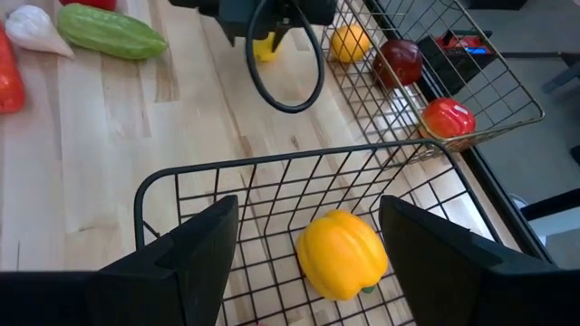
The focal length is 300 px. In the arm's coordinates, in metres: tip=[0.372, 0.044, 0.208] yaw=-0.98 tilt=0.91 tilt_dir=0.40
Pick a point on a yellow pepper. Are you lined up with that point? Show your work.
Yellow pepper: at (342, 255)
Where the gripper would land if it went straight down: (246, 287)
Offset right in the image ≈ 0.077 m
Offset up in the image ≈ 0.021 m
Image right, in the arm's axes = (cos(yaw), sin(yaw)) = (cos(-0.98), sin(-0.98)) = (0.557, -0.830)
Image up, in the arm's axes = (-sin(yaw), cos(yaw)) = (0.830, 0.557)
Move = offset right × image right + offset up × image up = 0.077 × (0.557, -0.830) + 0.021 × (0.830, 0.557) = (0.060, -0.052) m
New position = tip + move = (0.372, 0.044) + (0.060, -0.052) = (0.432, -0.008) m
Distance to move = √(0.060² + (-0.052)²) = 0.079 m
Lined up (within 0.02 m)? 0.079 ≥ 0.02, so no
